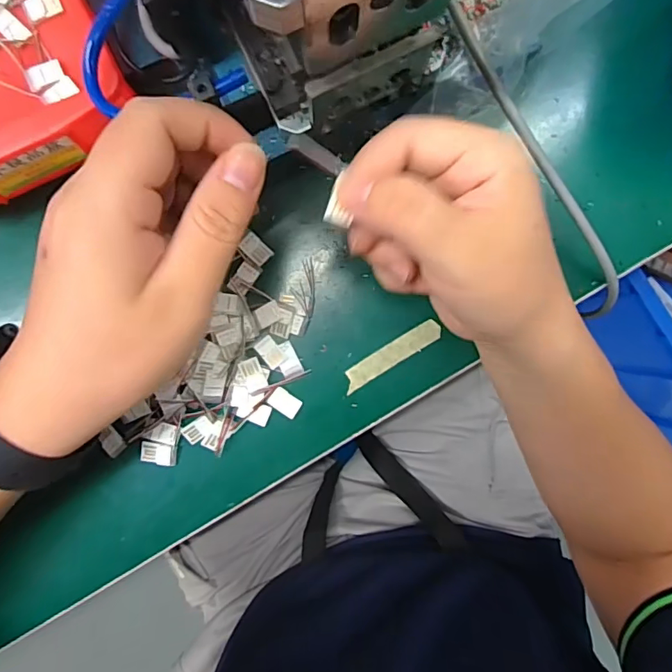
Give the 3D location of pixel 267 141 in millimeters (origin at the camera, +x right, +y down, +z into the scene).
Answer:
(-35, -99, 252)

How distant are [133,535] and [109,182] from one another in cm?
20.7

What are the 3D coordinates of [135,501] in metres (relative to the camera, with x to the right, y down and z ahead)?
(-0.115, 0.094, 0.284)

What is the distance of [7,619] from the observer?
280 millimetres

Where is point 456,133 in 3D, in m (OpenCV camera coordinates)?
(0.048, -0.080, 0.197)

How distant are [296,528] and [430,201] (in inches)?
16.08

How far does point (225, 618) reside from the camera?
47.6 cm

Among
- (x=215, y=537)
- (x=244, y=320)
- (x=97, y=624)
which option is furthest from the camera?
(x=97, y=624)

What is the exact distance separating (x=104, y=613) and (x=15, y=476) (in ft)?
3.61

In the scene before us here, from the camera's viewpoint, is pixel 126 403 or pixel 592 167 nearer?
pixel 126 403

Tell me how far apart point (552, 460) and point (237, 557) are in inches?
13.06

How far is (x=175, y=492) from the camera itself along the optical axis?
0.28 m

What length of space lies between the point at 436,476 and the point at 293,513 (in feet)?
0.49

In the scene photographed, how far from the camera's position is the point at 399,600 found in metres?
0.38

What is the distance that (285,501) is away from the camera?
0.51 meters

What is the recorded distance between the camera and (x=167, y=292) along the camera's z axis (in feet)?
0.59

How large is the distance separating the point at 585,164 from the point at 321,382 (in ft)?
0.65

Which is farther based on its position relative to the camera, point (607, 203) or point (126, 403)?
point (607, 203)

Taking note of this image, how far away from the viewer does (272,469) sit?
28.9cm

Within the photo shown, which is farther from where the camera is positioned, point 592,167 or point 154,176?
point 592,167

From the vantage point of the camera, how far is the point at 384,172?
202mm

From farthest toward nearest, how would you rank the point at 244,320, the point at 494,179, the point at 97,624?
the point at 97,624, the point at 244,320, the point at 494,179

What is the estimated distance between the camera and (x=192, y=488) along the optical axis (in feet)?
0.94
